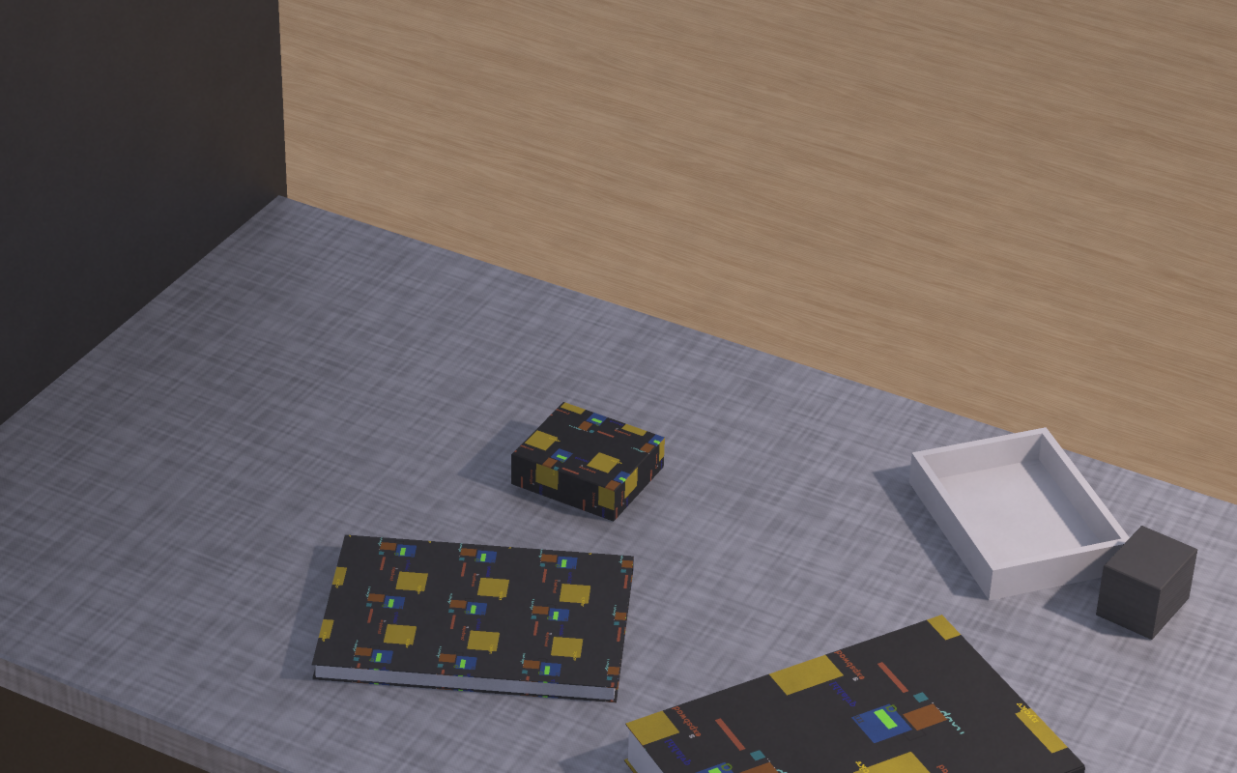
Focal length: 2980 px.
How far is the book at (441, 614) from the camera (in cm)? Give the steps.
Actual span ≈ 20.1 cm
Endpoints: (327, 606), (626, 629)
Span in the image = √((626 - 327)² + (629 - 606)²) = 300 px
Distance from the camera = focal length × actual span / span in the image = 2980 × 20.1 / 300 = 199.7 cm
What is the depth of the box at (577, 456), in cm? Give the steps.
Actual span ≈ 9.2 cm
Endpoints: (527, 438), (648, 482)
Span in the image = √((648 - 527)² + (482 - 438)²) = 129 px
Distance from the camera = focal length × actual span / span in the image = 2980 × 9.2 / 129 = 212.5 cm
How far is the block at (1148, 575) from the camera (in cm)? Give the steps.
Actual span ≈ 7.0 cm
Endpoints: (1126, 628), (1166, 535)
Span in the image = √((1166 - 1126)² + (628 - 535)²) = 101 px
Distance from the camera = focal length × actual span / span in the image = 2980 × 7.0 / 101 = 206.5 cm
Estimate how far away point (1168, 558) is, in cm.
201.2
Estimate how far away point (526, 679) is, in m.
1.94
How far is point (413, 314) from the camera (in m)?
2.30
